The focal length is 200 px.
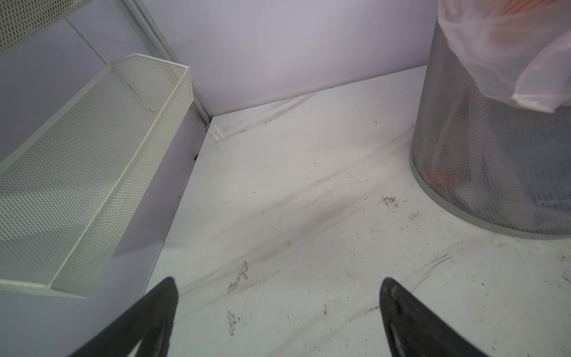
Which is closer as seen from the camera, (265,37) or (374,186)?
(374,186)

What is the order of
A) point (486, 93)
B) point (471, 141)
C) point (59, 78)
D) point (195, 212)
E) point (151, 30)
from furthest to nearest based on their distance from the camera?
point (151, 30) > point (195, 212) > point (59, 78) > point (471, 141) > point (486, 93)

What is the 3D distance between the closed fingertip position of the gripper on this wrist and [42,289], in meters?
0.20

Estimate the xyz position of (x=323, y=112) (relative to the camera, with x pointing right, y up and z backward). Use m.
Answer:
(0.100, 0.136, -0.463)

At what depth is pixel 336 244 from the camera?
0.29 meters

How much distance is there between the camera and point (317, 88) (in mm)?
545

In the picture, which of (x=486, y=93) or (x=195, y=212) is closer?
(x=486, y=93)

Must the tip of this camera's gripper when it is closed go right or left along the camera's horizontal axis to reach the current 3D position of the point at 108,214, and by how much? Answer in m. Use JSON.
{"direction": "left", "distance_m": 0.175}

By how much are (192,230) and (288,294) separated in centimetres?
22.0

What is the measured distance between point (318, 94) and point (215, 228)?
1.247 feet

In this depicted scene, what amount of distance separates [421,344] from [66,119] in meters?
0.43

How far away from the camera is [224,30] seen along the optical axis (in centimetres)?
45.8

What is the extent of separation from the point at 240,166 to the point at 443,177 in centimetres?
35.2

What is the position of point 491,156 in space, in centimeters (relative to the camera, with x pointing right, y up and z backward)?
(19.0, 1.6, -18.1)

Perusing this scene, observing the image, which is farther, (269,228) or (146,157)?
(269,228)

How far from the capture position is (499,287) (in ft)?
0.71

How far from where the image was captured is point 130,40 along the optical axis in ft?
1.38

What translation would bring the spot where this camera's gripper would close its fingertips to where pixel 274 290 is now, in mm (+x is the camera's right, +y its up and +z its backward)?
(-8, -100, -189)

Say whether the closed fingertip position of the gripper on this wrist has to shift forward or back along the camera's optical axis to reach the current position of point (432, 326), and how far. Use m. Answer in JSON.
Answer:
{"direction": "back", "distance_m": 0.028}

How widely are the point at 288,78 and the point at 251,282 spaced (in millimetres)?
456

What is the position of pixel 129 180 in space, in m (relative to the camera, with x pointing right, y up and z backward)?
(-0.173, -0.006, -0.230)

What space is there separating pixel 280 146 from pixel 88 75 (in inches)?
13.60

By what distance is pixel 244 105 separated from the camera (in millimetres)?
605

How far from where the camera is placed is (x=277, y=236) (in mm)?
326

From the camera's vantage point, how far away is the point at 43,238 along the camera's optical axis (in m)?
0.25

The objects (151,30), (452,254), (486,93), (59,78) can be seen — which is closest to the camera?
(486,93)

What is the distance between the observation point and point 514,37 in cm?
10.6
